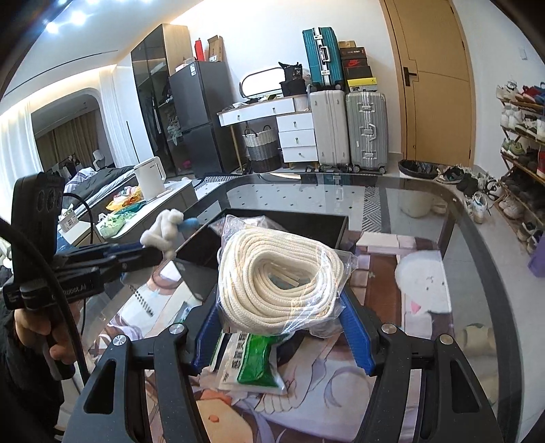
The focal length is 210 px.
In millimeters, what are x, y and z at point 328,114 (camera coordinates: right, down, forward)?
(384, -1021, 1521)

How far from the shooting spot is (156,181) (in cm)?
99.0

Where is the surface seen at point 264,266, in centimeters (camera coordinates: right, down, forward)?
(-1.0, 1.6, 11.0)

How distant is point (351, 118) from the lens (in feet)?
4.833

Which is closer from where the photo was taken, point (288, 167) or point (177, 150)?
point (288, 167)

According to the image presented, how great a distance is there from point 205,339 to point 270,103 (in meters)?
1.992

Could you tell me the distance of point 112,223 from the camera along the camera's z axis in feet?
2.352

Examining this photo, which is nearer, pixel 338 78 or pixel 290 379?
pixel 290 379

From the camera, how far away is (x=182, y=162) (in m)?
2.465

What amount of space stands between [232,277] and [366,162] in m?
1.834

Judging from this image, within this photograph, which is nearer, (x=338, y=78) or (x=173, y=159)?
(x=338, y=78)

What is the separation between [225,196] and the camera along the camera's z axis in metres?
0.595

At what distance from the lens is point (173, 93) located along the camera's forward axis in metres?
1.783

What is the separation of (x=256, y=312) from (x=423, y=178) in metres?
1.122

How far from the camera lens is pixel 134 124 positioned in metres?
2.230

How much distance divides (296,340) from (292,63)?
2.322 meters

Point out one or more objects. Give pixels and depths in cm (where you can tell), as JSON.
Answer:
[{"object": "kettle", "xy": [149, 179], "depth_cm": 95.3}, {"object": "oval mirror", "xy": [261, 81]}, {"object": "glass-topped counter", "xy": [426, 204]}, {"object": "fridge", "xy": [201, 116], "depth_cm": 187.2}, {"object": "white dressing table", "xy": [273, 112], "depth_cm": 167.8}, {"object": "bed", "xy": [99, 184]}]

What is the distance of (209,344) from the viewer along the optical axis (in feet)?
0.249
